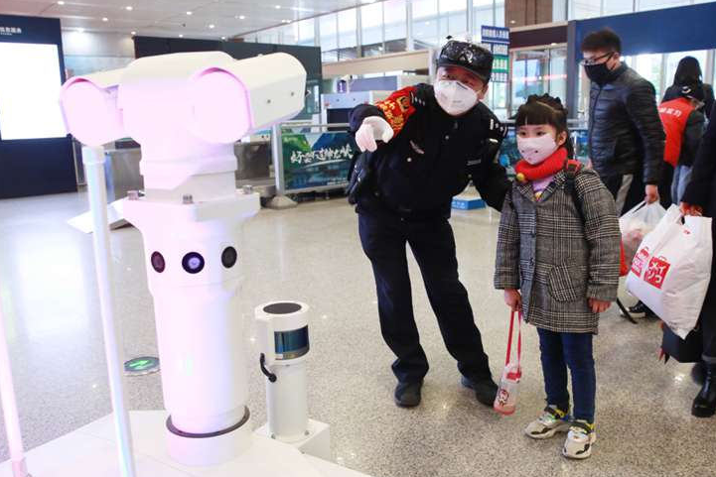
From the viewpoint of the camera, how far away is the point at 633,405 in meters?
2.26

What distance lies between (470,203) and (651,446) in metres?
5.02

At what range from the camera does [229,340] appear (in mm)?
916

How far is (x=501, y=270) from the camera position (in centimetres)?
203

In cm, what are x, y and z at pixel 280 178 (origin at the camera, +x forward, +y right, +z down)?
(770, -98, -77)

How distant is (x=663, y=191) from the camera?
3.52 m

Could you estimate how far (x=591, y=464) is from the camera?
6.19 feet

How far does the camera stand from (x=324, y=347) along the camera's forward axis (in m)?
2.93

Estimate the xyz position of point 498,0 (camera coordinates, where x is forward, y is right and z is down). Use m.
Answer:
(13.38, 3.14, -5.34)

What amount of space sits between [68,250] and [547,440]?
468cm

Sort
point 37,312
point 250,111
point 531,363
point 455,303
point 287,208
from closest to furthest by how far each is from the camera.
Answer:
point 250,111 → point 455,303 → point 531,363 → point 37,312 → point 287,208

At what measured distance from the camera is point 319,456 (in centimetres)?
144

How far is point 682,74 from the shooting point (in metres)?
3.10

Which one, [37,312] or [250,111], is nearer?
[250,111]

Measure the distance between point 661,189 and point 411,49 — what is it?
12196mm

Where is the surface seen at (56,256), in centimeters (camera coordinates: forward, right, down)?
(517, -252, 15)

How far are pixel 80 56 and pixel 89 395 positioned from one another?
721 inches

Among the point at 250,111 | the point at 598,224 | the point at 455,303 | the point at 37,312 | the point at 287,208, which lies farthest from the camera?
the point at 287,208

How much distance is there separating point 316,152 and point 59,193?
4953mm

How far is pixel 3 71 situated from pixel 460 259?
832 cm

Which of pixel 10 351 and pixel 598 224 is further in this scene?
pixel 10 351

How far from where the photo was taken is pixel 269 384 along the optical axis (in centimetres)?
140

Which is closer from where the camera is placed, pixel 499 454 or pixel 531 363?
pixel 499 454
